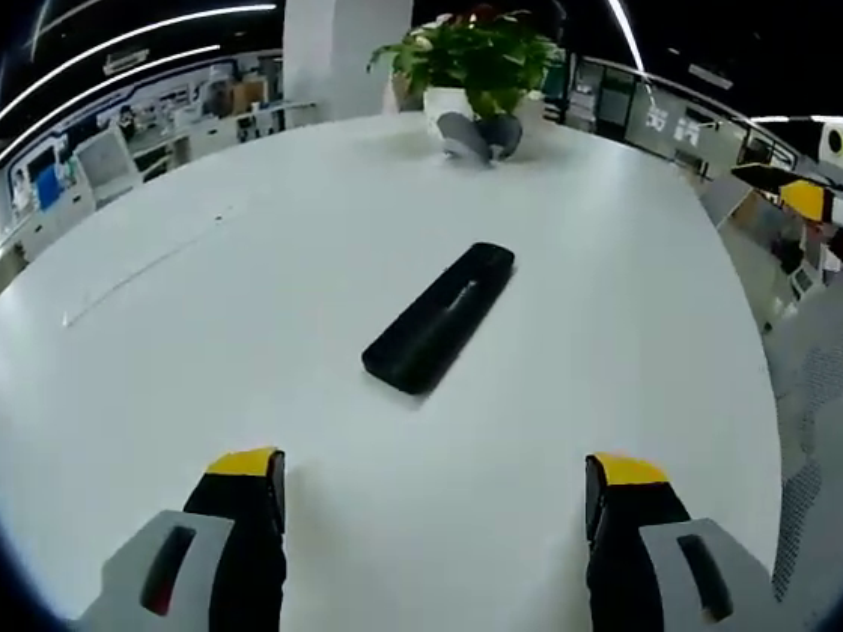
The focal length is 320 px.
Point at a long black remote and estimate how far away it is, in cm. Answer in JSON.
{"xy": [414, 352], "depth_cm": 16.4}
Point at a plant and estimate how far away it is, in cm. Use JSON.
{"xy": [488, 53], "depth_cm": 43.8}
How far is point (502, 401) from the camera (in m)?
0.157
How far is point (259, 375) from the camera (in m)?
0.156
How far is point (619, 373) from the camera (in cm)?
17.3
